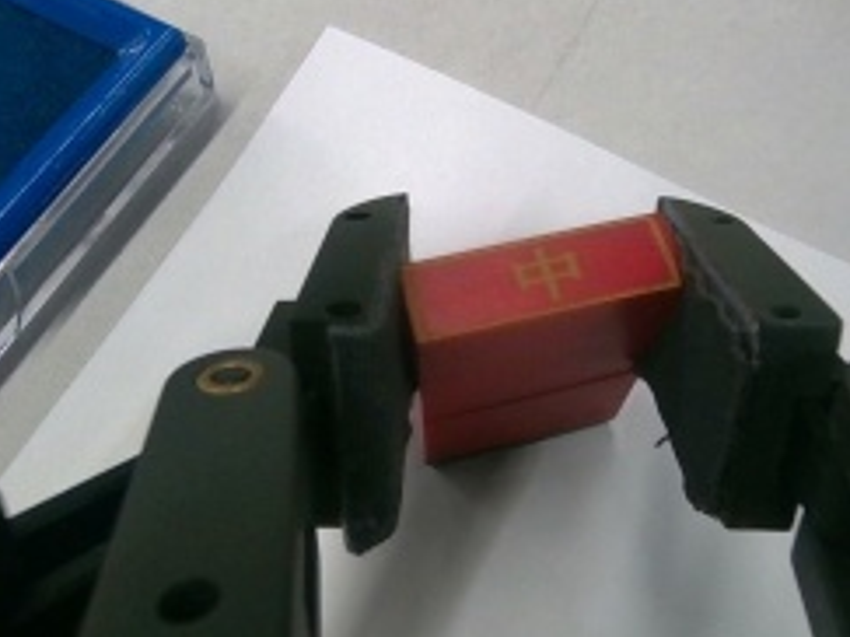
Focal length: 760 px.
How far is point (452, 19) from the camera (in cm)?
15.8
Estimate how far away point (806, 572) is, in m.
0.079
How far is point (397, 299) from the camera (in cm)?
8.4
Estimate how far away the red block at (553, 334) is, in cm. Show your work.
Physical span ~ 3.1 cm
Endpoints: (419, 363), (672, 309)
Span in pixels = sqrt((672 - 419)**2 + (363 - 309)**2) = 259 px
Distance from the camera = focal length * physical span / span in pixels = 760 * 3.1 / 259 = 9.1 cm
